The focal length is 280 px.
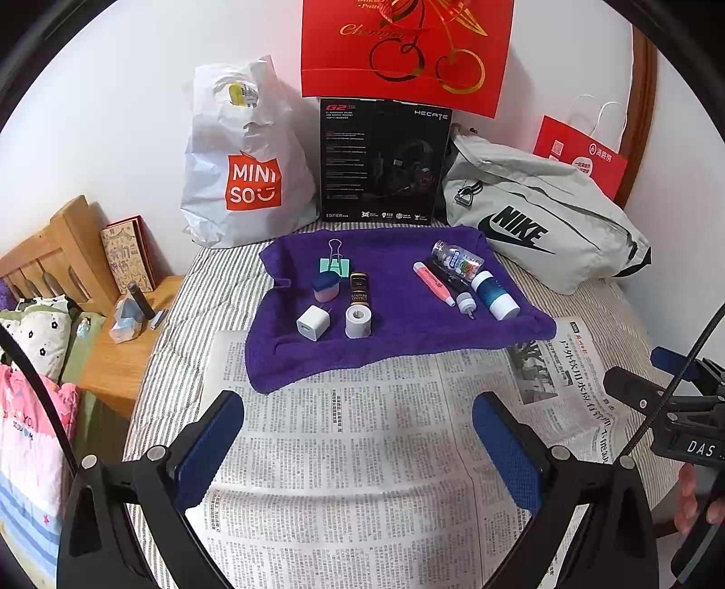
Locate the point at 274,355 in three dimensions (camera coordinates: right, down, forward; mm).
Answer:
(-84, 42, 270)

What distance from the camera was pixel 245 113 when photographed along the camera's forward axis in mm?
247

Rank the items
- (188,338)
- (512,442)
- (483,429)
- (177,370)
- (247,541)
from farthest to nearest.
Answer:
(188,338) → (177,370) → (247,541) → (483,429) → (512,442)

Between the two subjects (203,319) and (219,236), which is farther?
(219,236)

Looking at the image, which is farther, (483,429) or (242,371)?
(242,371)

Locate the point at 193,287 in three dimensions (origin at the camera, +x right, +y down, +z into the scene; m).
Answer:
(-0.259, -0.043, 0.383)

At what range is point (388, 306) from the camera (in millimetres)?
361

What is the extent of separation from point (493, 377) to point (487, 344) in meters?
0.043

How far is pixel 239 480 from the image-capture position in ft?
0.697

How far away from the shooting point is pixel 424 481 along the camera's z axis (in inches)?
8.57

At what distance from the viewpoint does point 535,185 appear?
366mm

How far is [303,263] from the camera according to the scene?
0.406 metres

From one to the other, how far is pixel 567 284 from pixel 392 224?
0.345 m

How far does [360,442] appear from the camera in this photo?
249mm

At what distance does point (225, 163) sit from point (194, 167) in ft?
0.187

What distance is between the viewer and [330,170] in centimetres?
41.9

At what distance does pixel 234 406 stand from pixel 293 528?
0.561 ft
